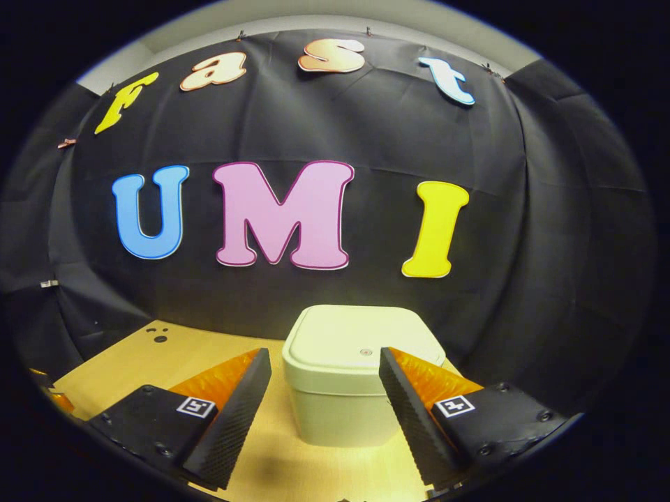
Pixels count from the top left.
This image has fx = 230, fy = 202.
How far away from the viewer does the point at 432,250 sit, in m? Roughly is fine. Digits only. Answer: 0.59
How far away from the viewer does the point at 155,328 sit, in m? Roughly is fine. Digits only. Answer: 0.64
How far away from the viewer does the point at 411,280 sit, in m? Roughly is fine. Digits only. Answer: 0.62
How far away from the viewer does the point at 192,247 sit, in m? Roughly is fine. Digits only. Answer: 0.54
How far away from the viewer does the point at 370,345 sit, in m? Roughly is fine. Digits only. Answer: 0.26
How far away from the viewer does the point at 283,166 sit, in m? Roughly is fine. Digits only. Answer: 0.50
